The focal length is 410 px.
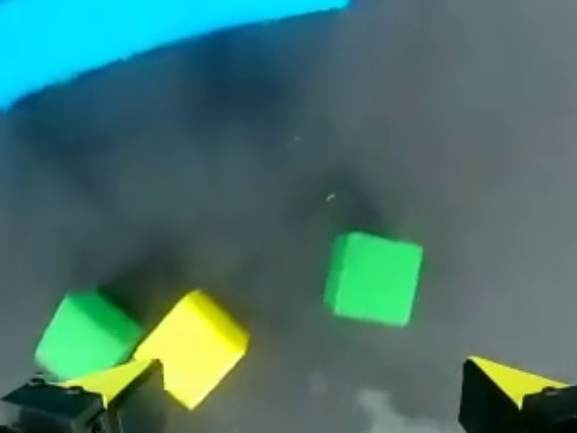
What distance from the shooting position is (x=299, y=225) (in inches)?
6.73

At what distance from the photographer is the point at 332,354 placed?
0.166 metres

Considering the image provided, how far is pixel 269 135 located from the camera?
17.4 centimetres

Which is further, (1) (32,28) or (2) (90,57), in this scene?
(2) (90,57)

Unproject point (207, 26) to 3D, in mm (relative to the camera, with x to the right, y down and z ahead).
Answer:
(-38, -85, 169)

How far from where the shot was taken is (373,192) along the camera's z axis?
0.173 metres

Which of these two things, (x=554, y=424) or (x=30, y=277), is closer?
(x=554, y=424)

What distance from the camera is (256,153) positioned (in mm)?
173

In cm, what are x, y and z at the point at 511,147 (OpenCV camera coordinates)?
(10.8, -3.4, 17.8)

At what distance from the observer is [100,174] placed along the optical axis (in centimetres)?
17.0

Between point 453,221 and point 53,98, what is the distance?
0.197m

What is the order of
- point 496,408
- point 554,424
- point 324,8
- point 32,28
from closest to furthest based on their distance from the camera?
point 554,424, point 496,408, point 32,28, point 324,8

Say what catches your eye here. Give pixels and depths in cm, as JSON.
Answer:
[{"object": "green cube", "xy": [375, 277], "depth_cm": 14.3}]

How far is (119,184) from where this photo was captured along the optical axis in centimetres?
17.0

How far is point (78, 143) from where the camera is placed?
17.1 cm

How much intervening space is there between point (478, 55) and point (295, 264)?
0.138 m

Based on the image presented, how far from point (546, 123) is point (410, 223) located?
0.096 metres

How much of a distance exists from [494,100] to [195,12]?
0.477ft
